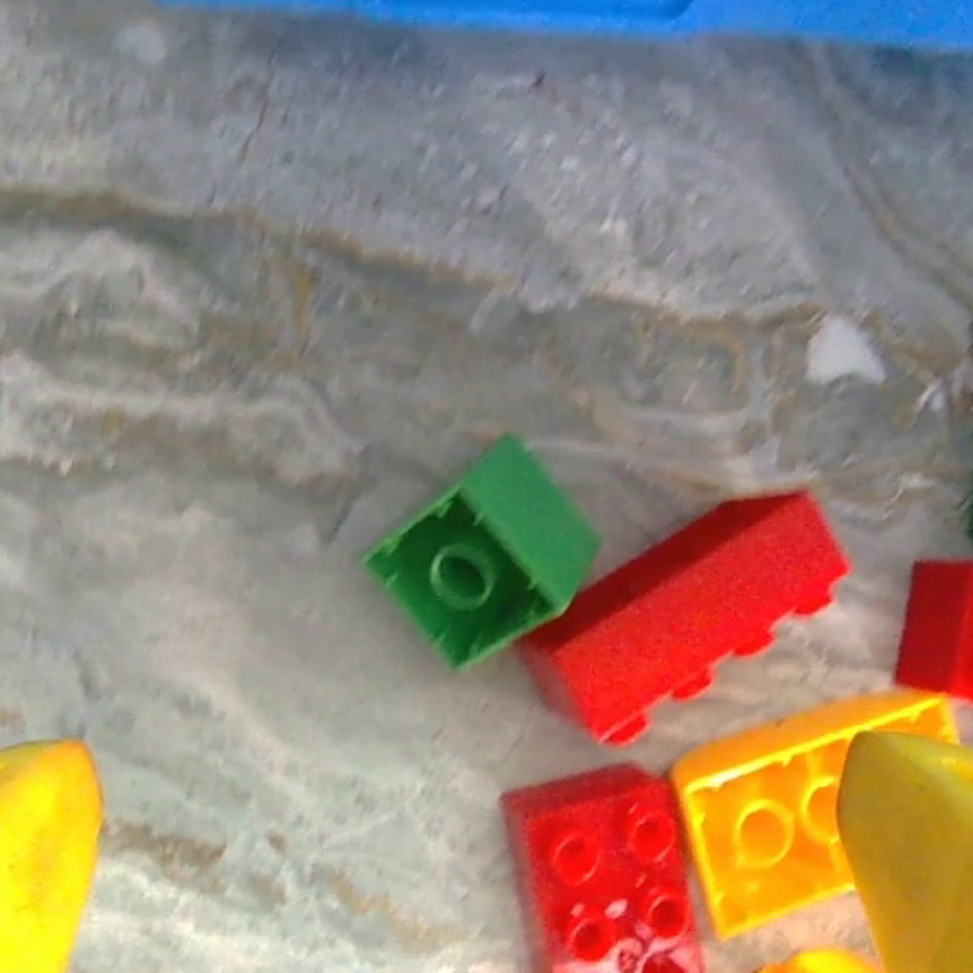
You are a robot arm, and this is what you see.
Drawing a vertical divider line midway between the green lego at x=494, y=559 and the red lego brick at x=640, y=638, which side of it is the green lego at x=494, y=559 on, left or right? Left
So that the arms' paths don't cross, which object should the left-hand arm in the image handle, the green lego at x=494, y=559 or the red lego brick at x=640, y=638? The green lego
